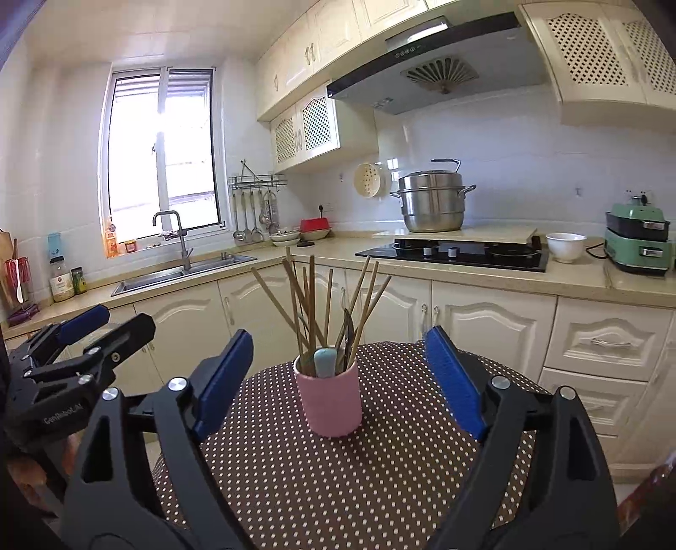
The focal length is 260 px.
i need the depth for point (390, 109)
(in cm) 122.6 centimeters
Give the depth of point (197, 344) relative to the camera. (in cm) 103.3 centimeters
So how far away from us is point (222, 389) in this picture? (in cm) 8.1 centimeters
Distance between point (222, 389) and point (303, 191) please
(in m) 1.998 meters
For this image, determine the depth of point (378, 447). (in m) 0.282 meters
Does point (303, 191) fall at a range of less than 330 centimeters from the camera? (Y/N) Y
